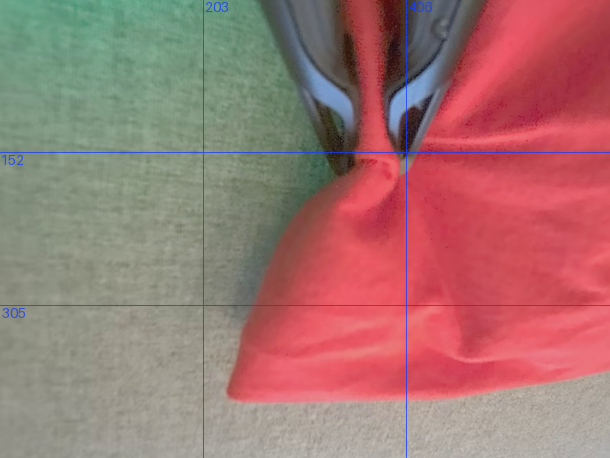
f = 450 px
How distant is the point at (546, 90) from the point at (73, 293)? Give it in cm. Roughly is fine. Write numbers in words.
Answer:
Eleven centimetres
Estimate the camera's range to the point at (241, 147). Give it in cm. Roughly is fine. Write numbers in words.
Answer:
Ten centimetres
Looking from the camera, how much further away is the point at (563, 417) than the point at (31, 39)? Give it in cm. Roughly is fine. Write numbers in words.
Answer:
Eleven centimetres
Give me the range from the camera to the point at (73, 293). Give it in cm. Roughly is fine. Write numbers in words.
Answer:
Ten centimetres
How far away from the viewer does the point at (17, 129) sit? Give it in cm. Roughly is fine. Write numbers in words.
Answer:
Nine centimetres
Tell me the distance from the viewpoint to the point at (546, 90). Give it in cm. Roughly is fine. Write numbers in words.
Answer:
Nine centimetres
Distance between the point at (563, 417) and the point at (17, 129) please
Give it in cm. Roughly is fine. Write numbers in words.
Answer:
Twenty-three centimetres
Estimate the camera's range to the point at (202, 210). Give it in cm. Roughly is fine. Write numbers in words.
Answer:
Ten centimetres
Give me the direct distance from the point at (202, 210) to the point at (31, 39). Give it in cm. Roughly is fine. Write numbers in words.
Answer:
Four centimetres
